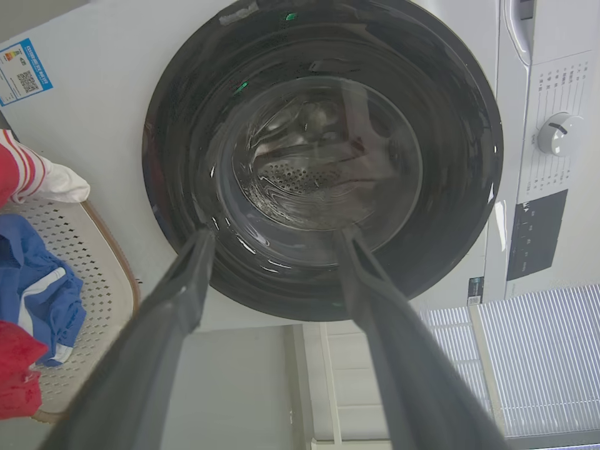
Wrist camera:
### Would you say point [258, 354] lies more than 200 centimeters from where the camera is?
no

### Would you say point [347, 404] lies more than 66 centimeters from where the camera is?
yes

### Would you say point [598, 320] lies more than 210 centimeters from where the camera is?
no

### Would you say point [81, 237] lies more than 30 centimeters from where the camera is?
yes

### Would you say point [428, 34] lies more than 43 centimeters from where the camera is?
no

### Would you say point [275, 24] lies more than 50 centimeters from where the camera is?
no

